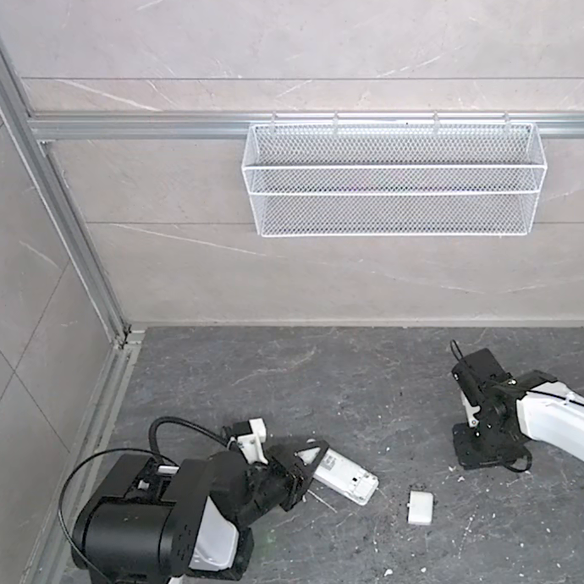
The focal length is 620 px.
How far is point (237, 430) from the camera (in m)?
0.94
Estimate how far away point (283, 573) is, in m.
0.91
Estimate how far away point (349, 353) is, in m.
1.19
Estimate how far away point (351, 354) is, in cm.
118.8
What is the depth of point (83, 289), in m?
1.15
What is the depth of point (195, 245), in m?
1.12
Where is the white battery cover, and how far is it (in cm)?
(419, 509), 97.0 cm
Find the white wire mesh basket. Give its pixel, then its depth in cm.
(366, 189), 95.5 cm
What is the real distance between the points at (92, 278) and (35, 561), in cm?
50.1
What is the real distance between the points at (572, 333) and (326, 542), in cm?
64.1
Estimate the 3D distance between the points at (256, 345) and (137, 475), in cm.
62.3
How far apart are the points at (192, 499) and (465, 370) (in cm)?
42.1
